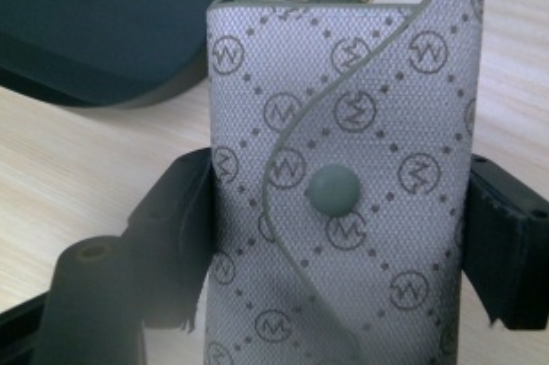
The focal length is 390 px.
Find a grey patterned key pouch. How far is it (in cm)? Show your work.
Pixel: (344, 75)
Edge pixels: (213, 165), (468, 166)
Span in pixels = √((468 - 213)² + (166 - 165)²) = 255 px
Actual span ≈ 5.3 cm
Depth = focal length · actual span / span in pixels = 390 · 5.3 / 255 = 8.1 cm
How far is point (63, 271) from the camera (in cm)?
6.0
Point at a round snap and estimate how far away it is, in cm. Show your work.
Pixel: (332, 191)
Edge pixels: (322, 213), (344, 168)
Span in pixels = √((344 - 322)² + (213 - 168)²) = 50 px
Actual span ≈ 1.0 cm
Depth = focal length · actual span / span in pixels = 390 · 1.0 / 50 = 7.8 cm
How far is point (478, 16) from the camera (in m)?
0.074
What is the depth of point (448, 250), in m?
0.080
